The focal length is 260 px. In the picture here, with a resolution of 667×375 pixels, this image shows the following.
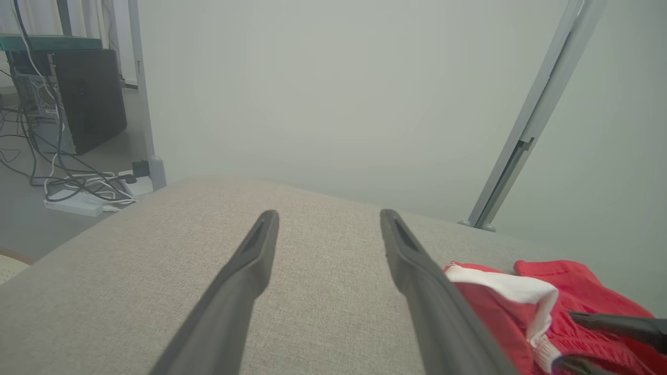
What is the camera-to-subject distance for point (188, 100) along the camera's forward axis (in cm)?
69.1

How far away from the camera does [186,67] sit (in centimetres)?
65.0

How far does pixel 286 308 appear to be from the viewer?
9.23 inches

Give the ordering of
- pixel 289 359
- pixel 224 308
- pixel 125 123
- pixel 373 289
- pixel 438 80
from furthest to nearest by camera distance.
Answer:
pixel 125 123 > pixel 438 80 > pixel 373 289 > pixel 289 359 > pixel 224 308

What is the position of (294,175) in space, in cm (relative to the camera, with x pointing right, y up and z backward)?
(-11.1, 7.0, -75.1)

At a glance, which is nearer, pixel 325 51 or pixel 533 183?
pixel 325 51

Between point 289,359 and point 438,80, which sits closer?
point 289,359

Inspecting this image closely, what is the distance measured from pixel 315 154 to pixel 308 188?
0.103m

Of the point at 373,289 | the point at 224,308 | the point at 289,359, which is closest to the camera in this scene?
the point at 224,308

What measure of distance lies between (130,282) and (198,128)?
1.940 feet

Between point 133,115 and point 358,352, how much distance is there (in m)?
2.409

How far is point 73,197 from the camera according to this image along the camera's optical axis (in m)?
0.906

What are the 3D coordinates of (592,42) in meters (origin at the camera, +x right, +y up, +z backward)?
(0.563, 0.341, -0.518)

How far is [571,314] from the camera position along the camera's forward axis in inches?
8.97

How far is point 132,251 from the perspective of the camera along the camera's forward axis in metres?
0.275

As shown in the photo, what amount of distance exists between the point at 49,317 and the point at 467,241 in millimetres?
484

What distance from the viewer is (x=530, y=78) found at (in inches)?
22.33

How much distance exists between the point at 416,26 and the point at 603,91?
457mm

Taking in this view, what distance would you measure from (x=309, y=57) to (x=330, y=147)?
22.3 centimetres

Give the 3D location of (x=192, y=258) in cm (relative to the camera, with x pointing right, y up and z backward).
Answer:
(-15.1, -6.3, -27.5)

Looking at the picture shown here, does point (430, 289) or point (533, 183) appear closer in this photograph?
point (430, 289)

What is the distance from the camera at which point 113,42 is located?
7.686 feet

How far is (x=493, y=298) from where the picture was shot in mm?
207
